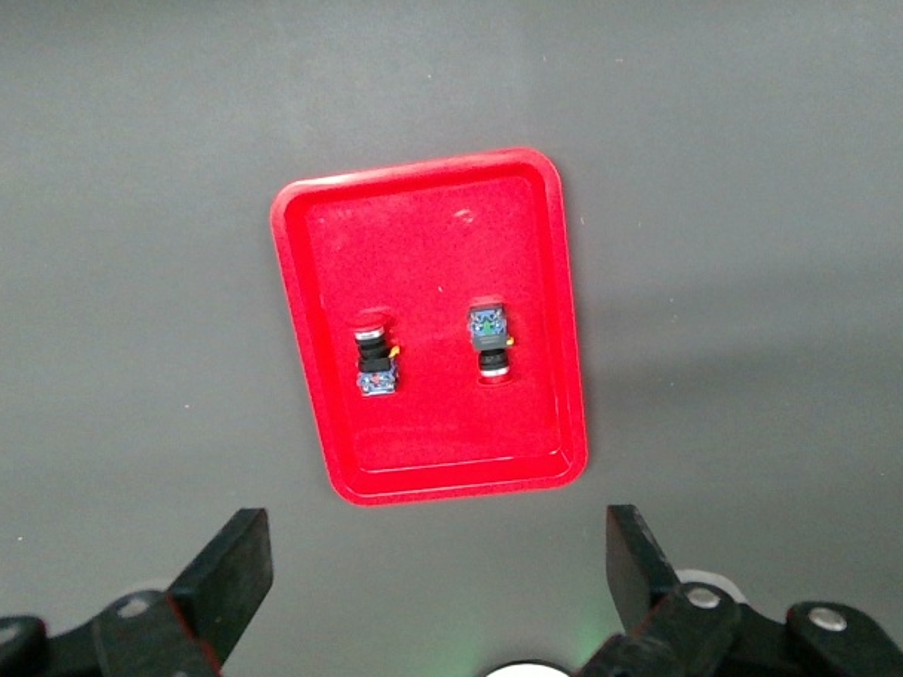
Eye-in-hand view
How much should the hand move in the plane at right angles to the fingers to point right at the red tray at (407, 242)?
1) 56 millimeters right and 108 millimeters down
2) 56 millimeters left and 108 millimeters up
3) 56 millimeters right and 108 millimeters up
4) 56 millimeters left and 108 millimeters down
2
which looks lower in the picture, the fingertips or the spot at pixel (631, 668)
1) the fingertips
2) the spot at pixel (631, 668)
2
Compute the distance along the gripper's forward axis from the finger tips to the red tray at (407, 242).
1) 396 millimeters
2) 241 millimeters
1
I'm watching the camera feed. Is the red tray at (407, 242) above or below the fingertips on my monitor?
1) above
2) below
1
